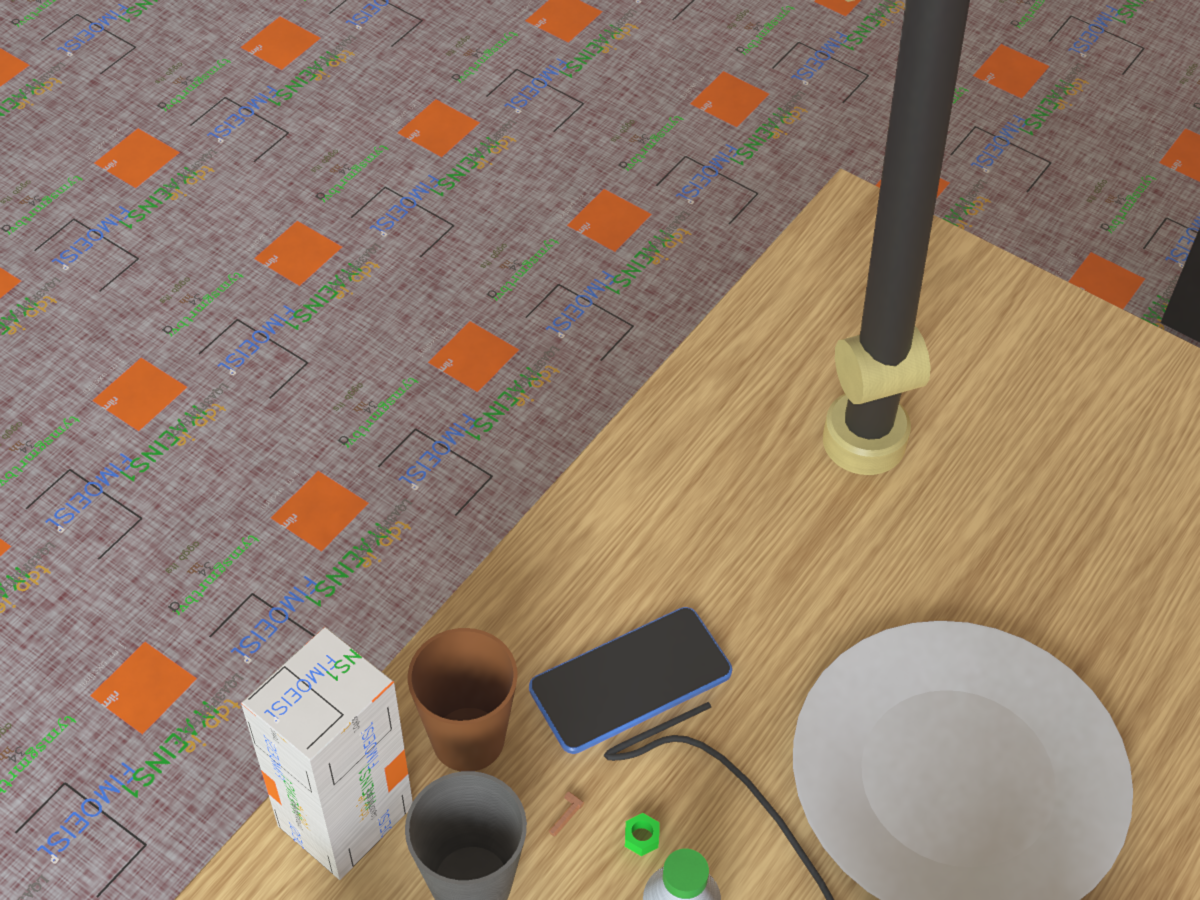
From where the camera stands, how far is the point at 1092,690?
145.4 cm

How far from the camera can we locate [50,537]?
2.352 metres

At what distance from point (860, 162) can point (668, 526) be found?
1.386 metres

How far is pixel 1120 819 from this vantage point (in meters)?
1.368

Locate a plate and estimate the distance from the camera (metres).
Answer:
[961, 768], 1.407 metres

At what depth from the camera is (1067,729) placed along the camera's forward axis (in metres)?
1.421

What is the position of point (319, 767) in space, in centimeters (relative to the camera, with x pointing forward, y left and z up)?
(120.6, 18.8, -21.2)

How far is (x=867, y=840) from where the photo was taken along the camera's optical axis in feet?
4.472

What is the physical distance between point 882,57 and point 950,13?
1.757m

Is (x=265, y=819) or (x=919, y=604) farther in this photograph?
(x=919, y=604)

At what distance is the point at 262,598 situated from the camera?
7.553 feet

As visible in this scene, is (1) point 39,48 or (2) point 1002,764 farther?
(1) point 39,48

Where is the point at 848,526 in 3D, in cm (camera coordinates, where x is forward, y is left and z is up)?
(154.5, -21.3, -6.6)

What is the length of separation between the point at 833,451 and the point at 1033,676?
26.3 cm

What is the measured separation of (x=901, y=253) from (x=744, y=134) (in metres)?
1.474

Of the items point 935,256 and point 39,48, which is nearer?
point 935,256

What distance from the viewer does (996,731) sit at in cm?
142.6

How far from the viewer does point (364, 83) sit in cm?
287.0
